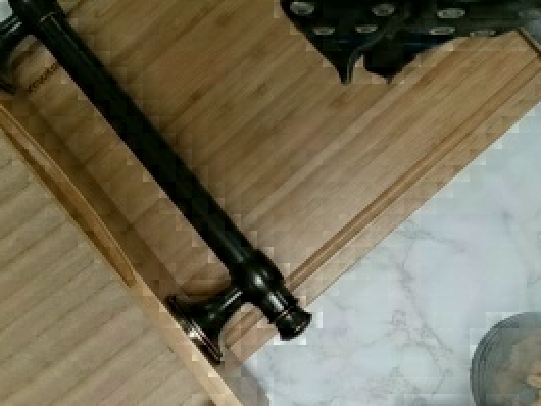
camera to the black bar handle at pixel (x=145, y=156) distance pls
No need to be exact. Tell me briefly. 400 millimeters, roughly.
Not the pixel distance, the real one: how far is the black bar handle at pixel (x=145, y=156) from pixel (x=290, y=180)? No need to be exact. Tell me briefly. Approximately 111 millimeters.
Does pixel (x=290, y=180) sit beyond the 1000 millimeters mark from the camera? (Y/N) N.
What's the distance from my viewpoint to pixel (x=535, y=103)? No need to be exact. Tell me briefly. Maybe 457 millimeters.
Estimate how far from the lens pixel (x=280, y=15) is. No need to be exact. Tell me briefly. The camera is 462 millimeters from pixel (x=280, y=15).
